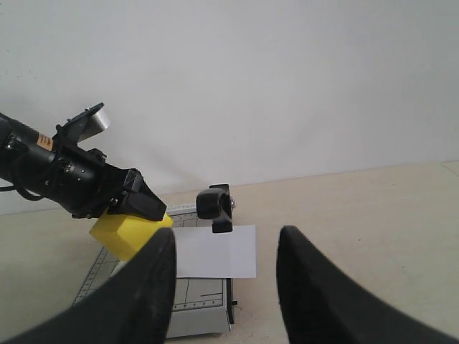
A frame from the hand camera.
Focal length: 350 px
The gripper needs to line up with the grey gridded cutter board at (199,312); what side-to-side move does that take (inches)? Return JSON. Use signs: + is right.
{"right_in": -1.1}
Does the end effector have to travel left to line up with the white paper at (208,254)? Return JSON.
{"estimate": true}
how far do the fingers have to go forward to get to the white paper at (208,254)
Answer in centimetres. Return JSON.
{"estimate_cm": 28.2}
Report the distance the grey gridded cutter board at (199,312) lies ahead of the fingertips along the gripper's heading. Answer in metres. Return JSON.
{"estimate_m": 0.188}
